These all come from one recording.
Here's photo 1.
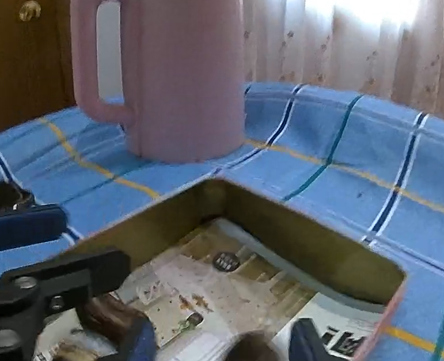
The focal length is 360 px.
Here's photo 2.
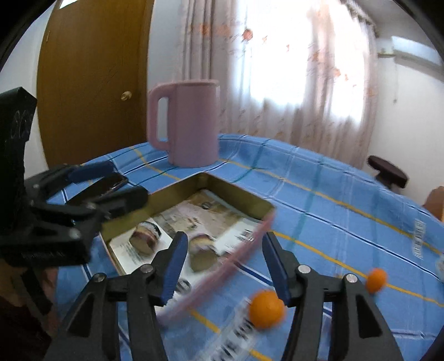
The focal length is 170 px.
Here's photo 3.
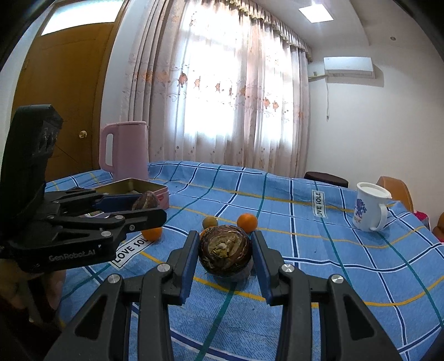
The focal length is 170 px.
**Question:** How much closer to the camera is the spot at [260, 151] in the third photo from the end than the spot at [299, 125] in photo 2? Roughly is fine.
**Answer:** 84 cm.

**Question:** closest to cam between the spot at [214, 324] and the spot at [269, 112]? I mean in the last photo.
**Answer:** The spot at [214, 324].

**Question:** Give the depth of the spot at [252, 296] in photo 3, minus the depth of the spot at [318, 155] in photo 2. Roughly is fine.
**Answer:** -21 cm.

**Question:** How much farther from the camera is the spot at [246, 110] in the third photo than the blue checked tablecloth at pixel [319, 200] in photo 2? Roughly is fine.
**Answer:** 115 cm.

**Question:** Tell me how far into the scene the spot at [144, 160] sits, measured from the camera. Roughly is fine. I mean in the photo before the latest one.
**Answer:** 42 cm.

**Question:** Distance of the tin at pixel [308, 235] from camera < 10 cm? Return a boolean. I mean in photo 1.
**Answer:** False

